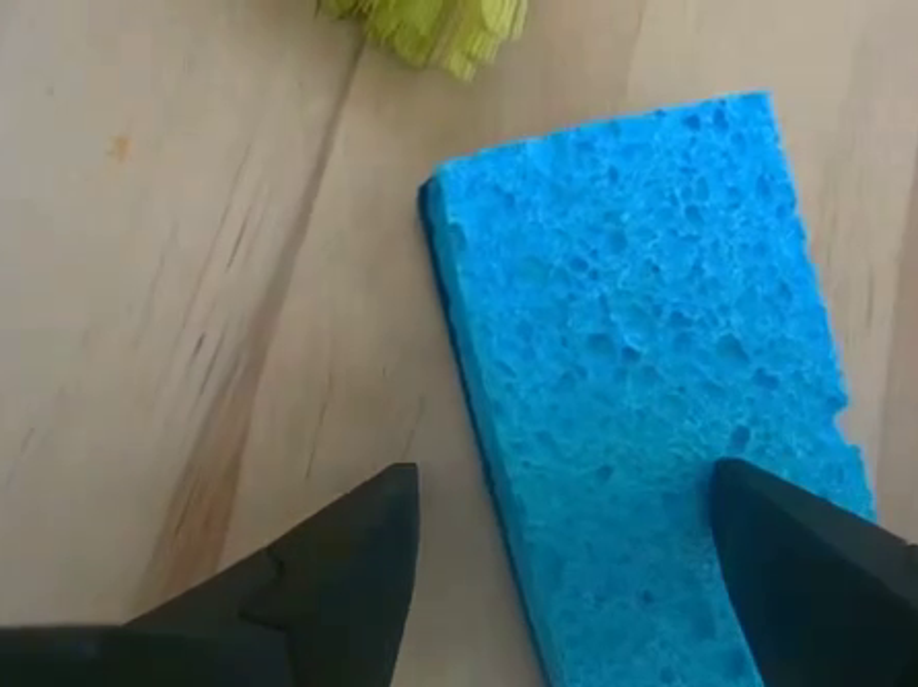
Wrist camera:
Someone behind the camera is looking at the yellow-green dish brush at pixel x=443, y=33. Which way should they turn their head to see the blue sponge at pixel x=634, y=311, left or right?
a. right
b. left
a.

Does a band rising from the image's bottom edge touch the blue sponge at pixel x=634, y=311 before it touches the yellow-green dish brush at pixel x=443, y=33?
a. yes
b. no
a.

With x increasing toward the image's left edge, which of the yellow-green dish brush at pixel x=443, y=33 or the blue sponge at pixel x=634, y=311 has the smaller x?
a. the yellow-green dish brush
b. the blue sponge
b.

